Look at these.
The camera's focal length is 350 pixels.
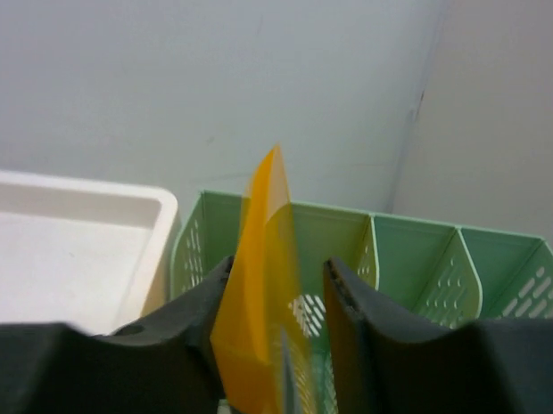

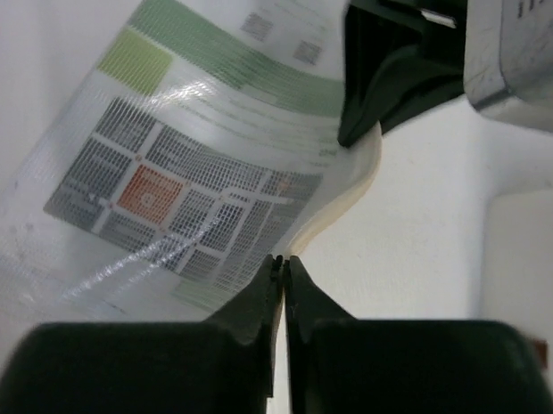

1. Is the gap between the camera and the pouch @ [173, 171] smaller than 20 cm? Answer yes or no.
No
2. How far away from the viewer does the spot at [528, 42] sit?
Roughly 7.1 cm.
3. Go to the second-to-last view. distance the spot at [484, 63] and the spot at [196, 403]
roughly 47.1 cm
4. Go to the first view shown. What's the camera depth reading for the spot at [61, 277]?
Depth: 28.2 cm.
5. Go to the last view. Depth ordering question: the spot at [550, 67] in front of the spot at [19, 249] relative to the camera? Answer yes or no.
Yes
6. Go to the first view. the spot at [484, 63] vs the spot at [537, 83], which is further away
I think the spot at [484, 63].
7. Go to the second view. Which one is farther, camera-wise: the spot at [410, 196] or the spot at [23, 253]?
The spot at [410, 196] is the farther one.
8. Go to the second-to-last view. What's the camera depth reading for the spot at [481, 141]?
42.2 cm, roughly.
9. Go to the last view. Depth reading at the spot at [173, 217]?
The depth is 25.1 cm.
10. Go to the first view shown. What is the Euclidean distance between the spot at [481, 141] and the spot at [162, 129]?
Looks like 41.5 cm.
